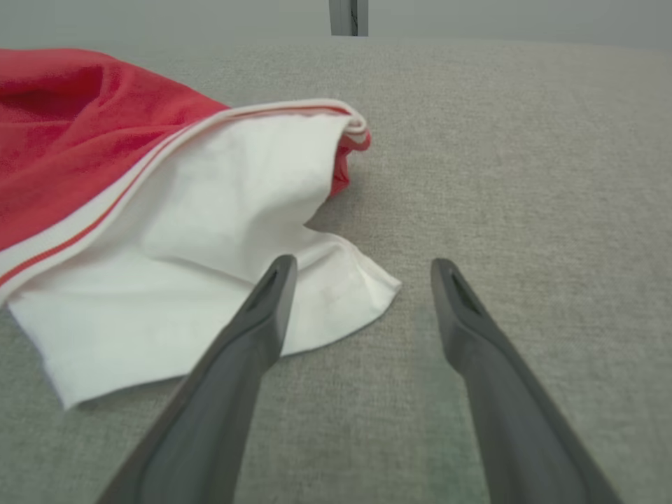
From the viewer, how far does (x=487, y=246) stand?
132mm

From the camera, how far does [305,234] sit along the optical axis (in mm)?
123

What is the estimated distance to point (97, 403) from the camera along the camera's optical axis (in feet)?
0.365

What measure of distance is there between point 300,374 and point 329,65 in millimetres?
225

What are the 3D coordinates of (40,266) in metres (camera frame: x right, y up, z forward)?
(-0.100, -0.005, 0.122)

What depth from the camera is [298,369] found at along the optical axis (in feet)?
0.361

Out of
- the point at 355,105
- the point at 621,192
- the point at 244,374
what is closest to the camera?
the point at 244,374

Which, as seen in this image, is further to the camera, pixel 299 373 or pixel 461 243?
pixel 461 243

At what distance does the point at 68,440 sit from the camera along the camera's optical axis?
10.5 centimetres

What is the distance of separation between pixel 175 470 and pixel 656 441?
124 mm

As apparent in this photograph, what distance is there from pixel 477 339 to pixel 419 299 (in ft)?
0.149

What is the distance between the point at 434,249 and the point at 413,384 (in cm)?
5.3

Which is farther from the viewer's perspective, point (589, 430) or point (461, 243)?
point (461, 243)

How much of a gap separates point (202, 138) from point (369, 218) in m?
0.069

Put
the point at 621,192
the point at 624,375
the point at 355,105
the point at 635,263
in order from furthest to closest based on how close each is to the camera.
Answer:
the point at 355,105 → the point at 621,192 → the point at 635,263 → the point at 624,375

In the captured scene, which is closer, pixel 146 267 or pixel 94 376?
pixel 94 376

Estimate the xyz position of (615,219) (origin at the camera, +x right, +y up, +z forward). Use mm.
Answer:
(121, 14, 136)

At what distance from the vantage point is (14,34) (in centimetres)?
66.9

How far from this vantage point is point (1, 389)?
0.380 feet

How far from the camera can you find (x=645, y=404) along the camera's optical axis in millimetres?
93

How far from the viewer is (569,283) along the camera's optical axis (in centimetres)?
11.9

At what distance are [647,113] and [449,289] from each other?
21.4cm

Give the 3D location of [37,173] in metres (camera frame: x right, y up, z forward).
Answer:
(-0.113, 0.030, 0.135)
